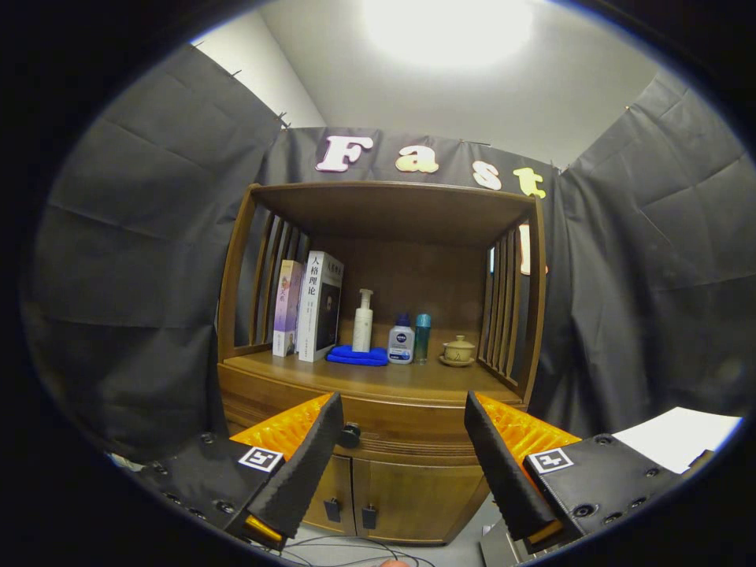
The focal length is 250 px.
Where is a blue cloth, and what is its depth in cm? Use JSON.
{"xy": [340, 355], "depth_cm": 54.0}
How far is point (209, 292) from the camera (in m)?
0.753
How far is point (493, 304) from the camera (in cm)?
61.1
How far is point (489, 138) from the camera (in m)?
2.136
